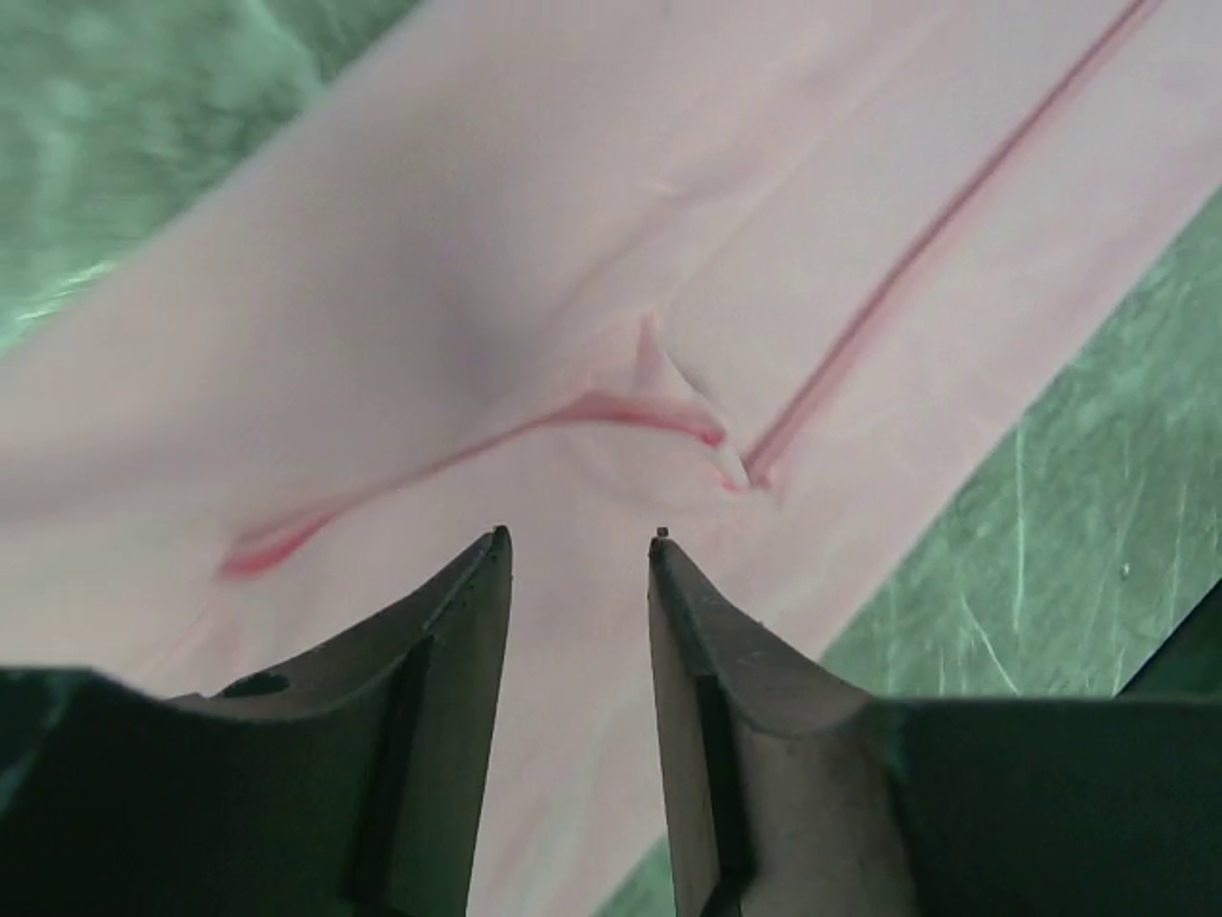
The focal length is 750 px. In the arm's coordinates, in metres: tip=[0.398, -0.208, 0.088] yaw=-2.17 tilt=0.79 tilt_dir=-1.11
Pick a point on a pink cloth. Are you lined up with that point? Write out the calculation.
Pink cloth: at (596, 272)
Where the gripper would land if it went straight down: (472, 471)
Offset right in the picture ≈ 0.038 m
Offset up in the picture ≈ 0.058 m
Picture right, in the arm's axes = (cos(yaw), sin(yaw)) = (cos(-2.17), sin(-2.17)) = (-0.564, -0.826)
Picture up, in the arm's axes = (-sin(yaw), cos(yaw)) = (0.826, -0.564)
Move = offset right · picture right + offset up · picture up = 0.038 · (-0.564, -0.826) + 0.058 · (0.826, -0.564) = (0.026, -0.064) m
New position = tip + move = (0.398, -0.208) + (0.026, -0.064) = (0.424, -0.272) m
Distance to move = √(0.026² + (-0.064)²) = 0.069 m
Lined up (within 0.02 m)? 0.069 ≥ 0.02, so no
